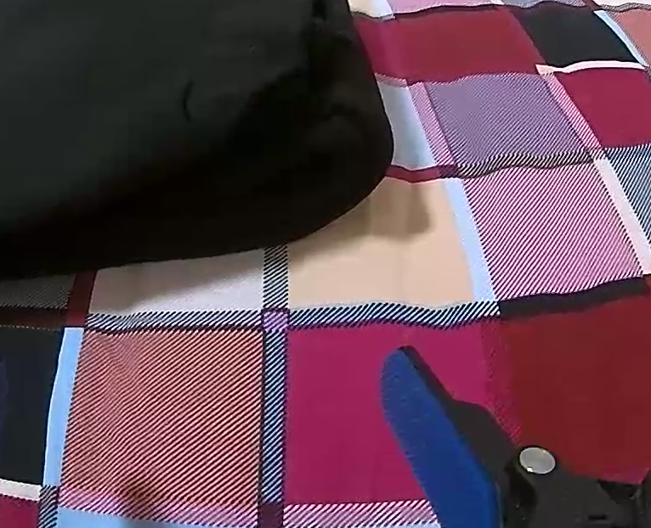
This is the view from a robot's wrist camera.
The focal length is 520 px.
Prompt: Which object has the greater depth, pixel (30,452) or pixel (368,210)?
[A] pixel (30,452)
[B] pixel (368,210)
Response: [B] pixel (368,210)

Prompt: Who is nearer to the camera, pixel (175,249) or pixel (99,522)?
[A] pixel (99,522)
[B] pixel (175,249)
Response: [A] pixel (99,522)

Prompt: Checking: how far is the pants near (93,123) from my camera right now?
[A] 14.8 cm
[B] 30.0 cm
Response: [A] 14.8 cm

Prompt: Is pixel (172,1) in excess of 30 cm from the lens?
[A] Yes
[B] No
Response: [B] No

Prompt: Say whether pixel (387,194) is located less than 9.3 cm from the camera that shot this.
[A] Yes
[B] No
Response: [B] No

